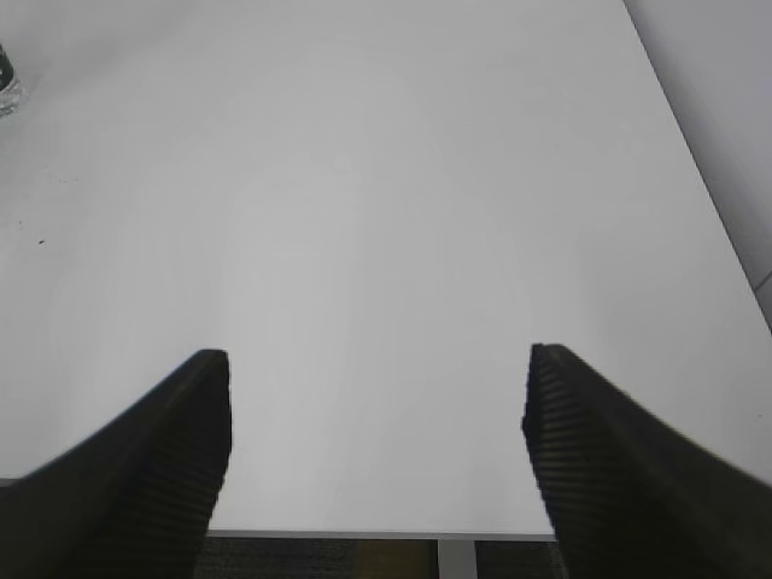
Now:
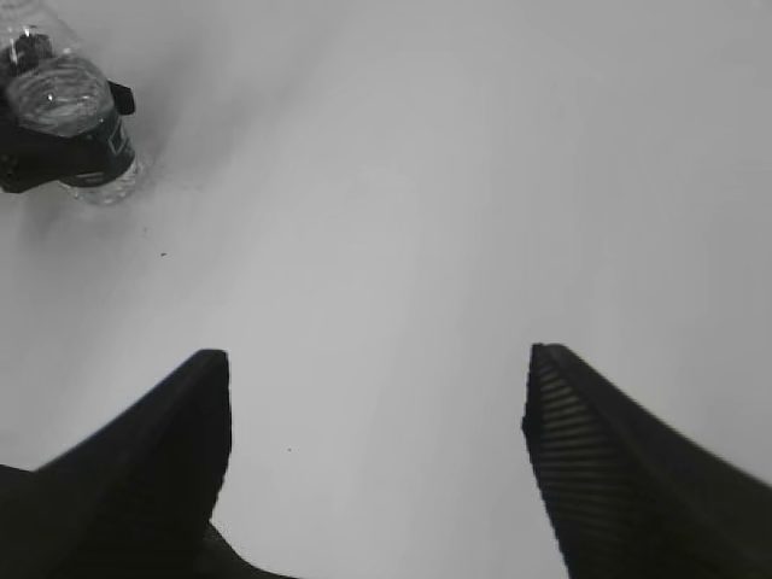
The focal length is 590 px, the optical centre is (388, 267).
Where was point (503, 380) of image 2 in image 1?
[421, 306]
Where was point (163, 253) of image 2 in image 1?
[43, 241]
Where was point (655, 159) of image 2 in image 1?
[529, 109]
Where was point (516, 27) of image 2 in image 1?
[385, 22]
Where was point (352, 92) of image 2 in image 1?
[236, 84]
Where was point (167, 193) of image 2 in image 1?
[46, 186]
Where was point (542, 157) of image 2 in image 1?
[426, 118]
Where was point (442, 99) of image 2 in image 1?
[324, 82]
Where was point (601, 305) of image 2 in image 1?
[504, 230]
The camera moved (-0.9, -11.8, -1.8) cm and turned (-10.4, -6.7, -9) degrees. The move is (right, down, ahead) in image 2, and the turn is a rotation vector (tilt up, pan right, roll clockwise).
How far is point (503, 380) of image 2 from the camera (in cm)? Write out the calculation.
Same point in image 1: (421, 306)
Lens distortion: small
Corrected for the turn = (421, 306) rotated by (10.4, 6.7, 9) degrees = (493, 209)
Disparity in y = 209 - 380 = -171 px
Pixels from centre = 209 - 267 = -58 px
Depth = (focal length * move down - pixels from centre * move ahead) / disparity = (590 * (-11.8) - (-58) * (-1.8)) / (-171) = (-6962 - 104.4) / (-171) = -7066.4 / (-171) = 41.3 cm
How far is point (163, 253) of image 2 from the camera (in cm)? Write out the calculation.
Same point in image 1: (43, 241)
Lens distortion: small
Corrected for the turn = (43, 241) rotated by (10.4, 6.7, 9) degrees = (137, 89)
Disparity in y = 89 - 253 = -164 px
Pixels from centre = 89 - 267 = -178 px
Depth = (focal length * move down - pixels from centre * move ahead) / disparity = (590 * (-11.8) - (-178) * (-1.8)) / (-164) = (-6962 - 320.4) / (-164) = -7282.4 / (-164) = 44.4 cm
